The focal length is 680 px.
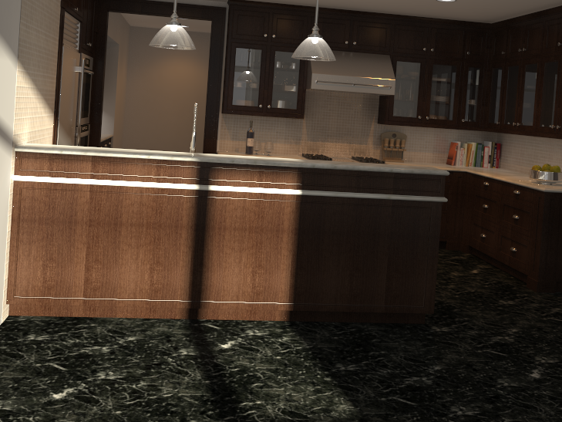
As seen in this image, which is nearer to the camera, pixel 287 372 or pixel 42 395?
pixel 42 395

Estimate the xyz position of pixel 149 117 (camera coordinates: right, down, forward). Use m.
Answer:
(-2.13, -1.52, 11.03)

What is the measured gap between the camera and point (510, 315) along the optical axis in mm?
5273

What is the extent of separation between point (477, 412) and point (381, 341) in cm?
103

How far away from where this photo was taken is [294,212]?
4593 mm

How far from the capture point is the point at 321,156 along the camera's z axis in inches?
298

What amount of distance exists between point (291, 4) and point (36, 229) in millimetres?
4081

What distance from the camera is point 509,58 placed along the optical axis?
7206 mm

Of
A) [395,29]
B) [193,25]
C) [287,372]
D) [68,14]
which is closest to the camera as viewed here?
[287,372]

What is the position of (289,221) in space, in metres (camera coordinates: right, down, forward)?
(0.06, 0.07, 4.60)

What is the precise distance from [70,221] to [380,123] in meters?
4.36

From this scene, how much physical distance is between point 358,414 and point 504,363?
127 cm

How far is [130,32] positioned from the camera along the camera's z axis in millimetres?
10767

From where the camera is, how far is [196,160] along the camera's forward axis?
4.42 meters

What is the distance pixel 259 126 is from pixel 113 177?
11.7ft

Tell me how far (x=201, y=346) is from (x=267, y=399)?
2.62ft

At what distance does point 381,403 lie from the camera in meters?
3.57

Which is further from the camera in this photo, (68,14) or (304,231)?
(68,14)

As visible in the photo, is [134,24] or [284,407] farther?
[134,24]

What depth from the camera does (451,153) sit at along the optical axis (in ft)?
26.3

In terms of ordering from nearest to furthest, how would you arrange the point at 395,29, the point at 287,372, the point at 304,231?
the point at 287,372, the point at 304,231, the point at 395,29

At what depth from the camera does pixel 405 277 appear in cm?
477

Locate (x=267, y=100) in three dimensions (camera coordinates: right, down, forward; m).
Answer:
(-0.15, -1.21, 7.43)
